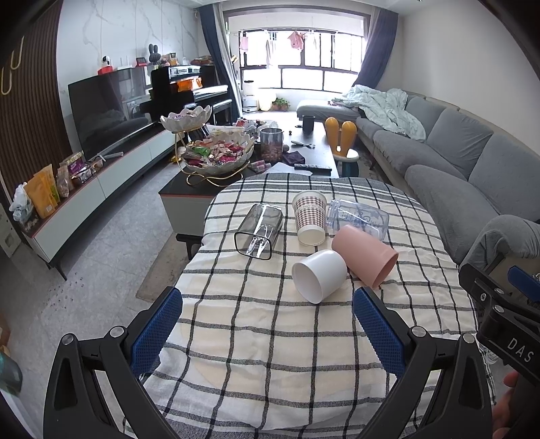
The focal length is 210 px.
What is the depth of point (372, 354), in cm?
22.6
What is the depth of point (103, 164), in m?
1.171
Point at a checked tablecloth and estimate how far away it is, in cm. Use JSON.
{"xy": [270, 337], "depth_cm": 25.9}
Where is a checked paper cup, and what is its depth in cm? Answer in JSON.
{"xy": [311, 221], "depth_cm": 36.5}
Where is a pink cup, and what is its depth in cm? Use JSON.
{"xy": [366, 254], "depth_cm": 29.5}
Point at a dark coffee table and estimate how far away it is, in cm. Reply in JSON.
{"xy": [323, 152], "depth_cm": 99.9}
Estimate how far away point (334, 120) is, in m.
1.210
